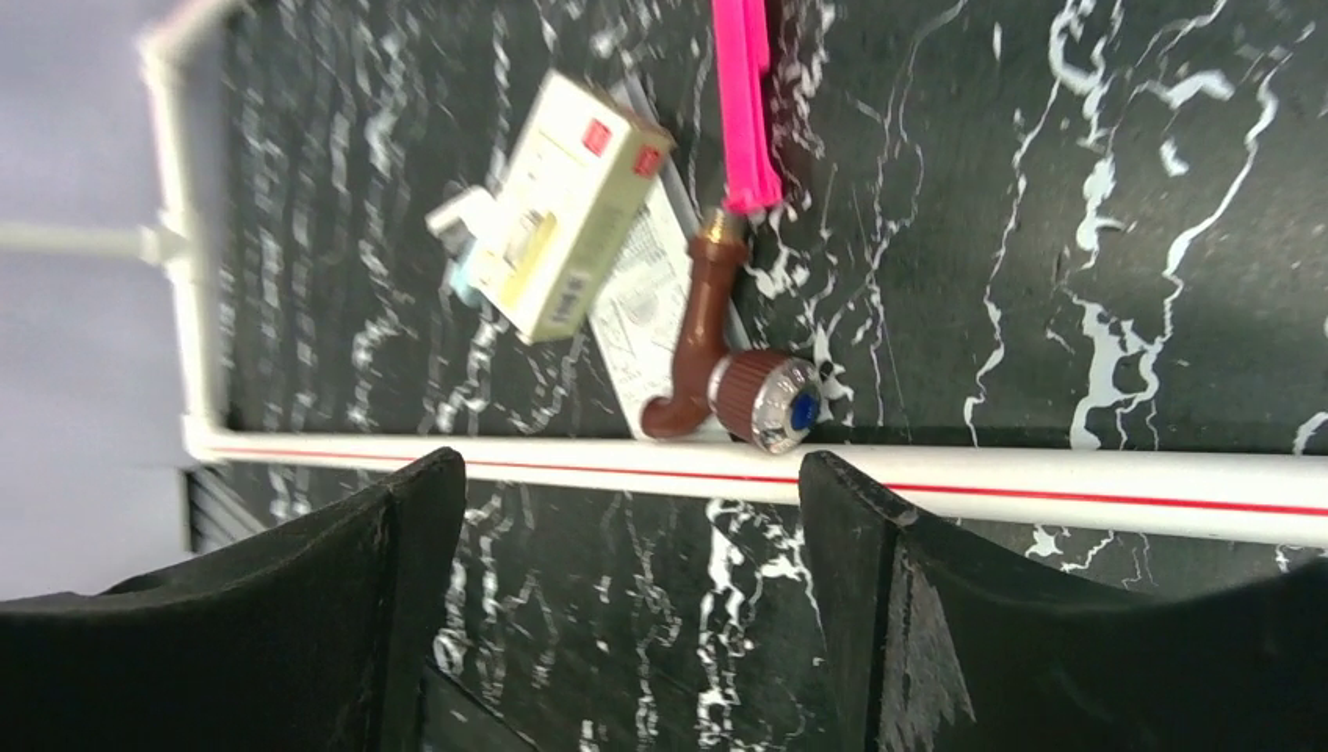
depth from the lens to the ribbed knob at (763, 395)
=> It's 25.4 centimeters away.
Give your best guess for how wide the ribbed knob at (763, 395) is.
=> I'd put it at 4.3 centimeters.
